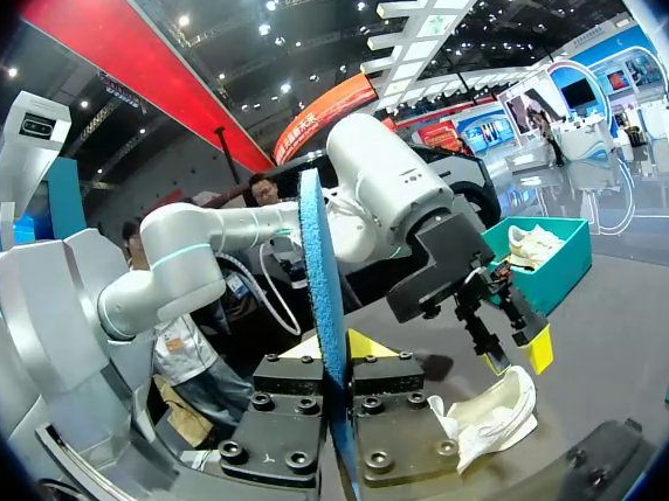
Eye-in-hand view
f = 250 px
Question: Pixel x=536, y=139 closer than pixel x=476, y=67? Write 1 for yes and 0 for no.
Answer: 1

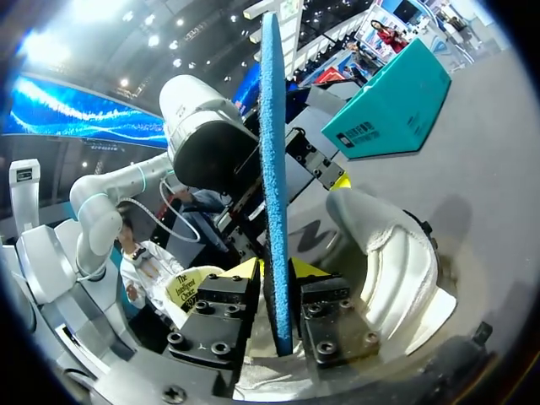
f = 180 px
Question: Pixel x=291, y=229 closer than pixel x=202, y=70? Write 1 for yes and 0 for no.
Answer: 1

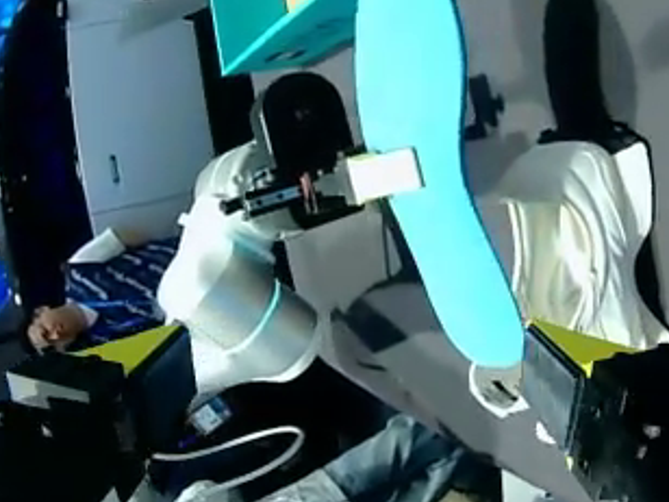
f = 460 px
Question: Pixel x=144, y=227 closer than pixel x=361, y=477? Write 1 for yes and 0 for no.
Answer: 0

